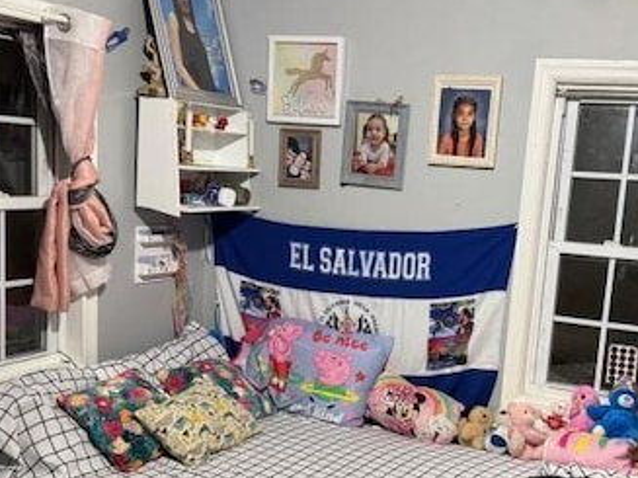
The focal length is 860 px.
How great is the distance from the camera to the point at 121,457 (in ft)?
9.16

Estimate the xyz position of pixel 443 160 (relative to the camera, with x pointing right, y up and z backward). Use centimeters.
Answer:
(49, 30, -340)

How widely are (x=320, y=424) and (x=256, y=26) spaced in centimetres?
168

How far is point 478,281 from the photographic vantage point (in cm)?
334

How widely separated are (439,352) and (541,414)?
48 cm

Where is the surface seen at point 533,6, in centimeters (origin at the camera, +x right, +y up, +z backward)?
(79, 85, -322)

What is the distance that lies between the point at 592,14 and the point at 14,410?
238 cm

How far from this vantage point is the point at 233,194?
12.0 ft

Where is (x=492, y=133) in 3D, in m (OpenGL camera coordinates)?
(0.66, 0.40, -3.29)

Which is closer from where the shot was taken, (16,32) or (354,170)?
(16,32)

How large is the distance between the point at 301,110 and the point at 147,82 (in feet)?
2.06

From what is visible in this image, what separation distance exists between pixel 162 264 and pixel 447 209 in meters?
1.18

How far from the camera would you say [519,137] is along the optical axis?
3264 mm

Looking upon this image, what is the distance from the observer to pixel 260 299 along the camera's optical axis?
3.80m

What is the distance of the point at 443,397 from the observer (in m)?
3.34

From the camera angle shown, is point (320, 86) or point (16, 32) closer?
point (16, 32)

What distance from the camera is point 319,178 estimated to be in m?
3.67

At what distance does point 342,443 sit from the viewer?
3153mm

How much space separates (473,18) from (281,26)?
83 centimetres

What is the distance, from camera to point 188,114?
11.3ft
